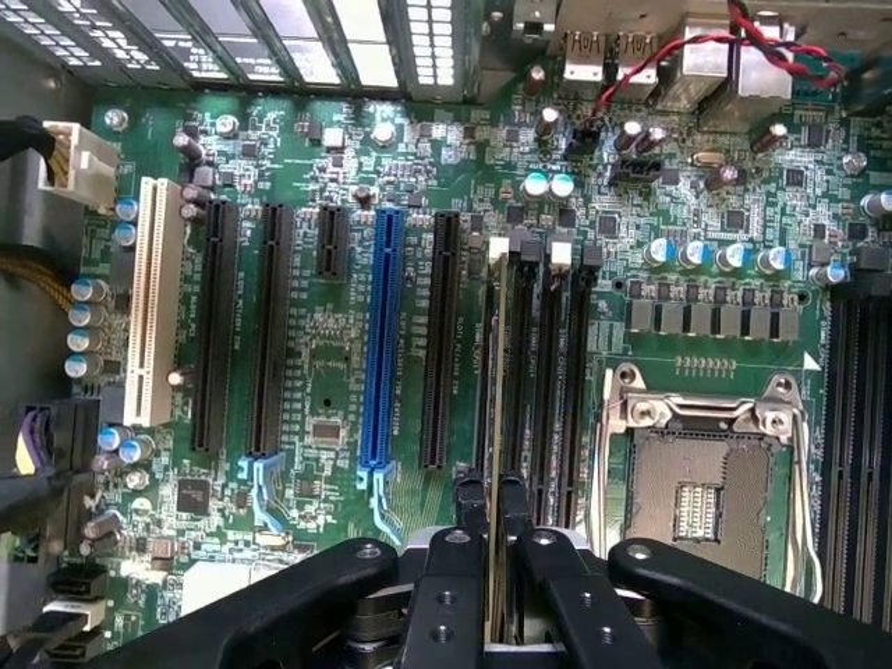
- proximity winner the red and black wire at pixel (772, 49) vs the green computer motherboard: The red and black wire
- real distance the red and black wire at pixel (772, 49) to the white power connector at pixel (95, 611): 29.3 cm
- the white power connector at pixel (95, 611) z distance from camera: 19.4 cm
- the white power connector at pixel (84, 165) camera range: 18.1 cm
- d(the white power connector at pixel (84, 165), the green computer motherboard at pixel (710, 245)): 21.8 cm
